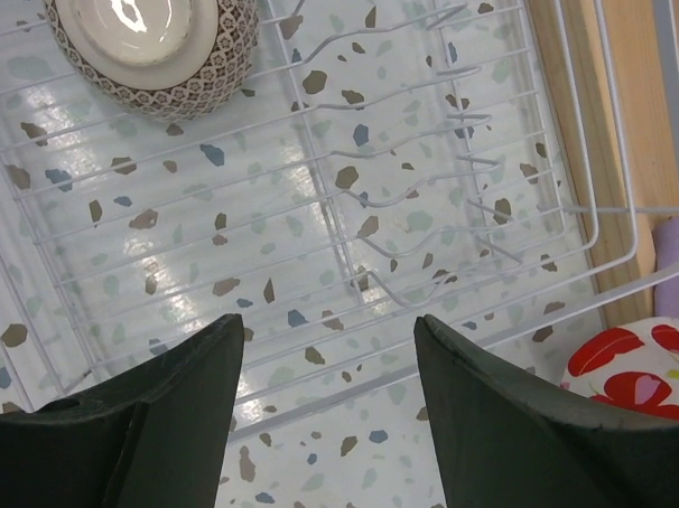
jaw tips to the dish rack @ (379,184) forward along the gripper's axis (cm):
18.1
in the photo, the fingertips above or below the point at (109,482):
above
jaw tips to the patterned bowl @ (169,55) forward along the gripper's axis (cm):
13.6
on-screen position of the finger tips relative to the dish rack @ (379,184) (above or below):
below
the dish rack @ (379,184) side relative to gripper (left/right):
right
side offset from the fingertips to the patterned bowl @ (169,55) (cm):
left by 7.8
